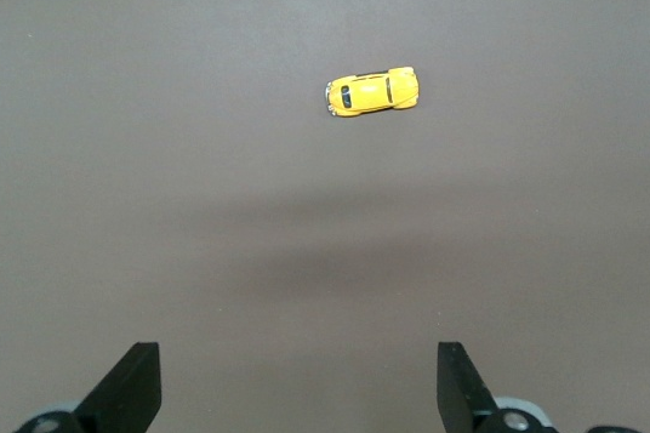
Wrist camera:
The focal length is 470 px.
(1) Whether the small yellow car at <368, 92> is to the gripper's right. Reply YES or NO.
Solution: YES
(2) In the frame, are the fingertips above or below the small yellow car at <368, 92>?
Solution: below
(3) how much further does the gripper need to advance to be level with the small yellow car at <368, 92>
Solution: 15.9 in
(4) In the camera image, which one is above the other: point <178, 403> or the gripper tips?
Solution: the gripper tips
